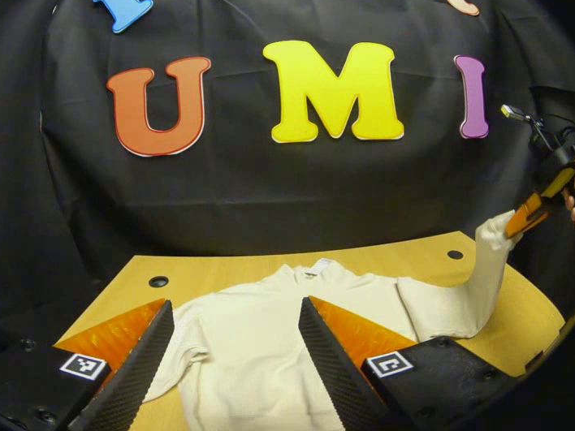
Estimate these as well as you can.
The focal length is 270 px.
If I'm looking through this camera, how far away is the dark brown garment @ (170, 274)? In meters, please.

This photo doesn't show any dark brown garment.

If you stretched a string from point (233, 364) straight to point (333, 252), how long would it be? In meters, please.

0.470 meters

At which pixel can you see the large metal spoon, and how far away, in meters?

This photo doesn't show any large metal spoon.

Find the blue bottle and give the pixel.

I don't see the blue bottle anywhere in the frame.

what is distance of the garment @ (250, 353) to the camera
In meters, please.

0.377 meters

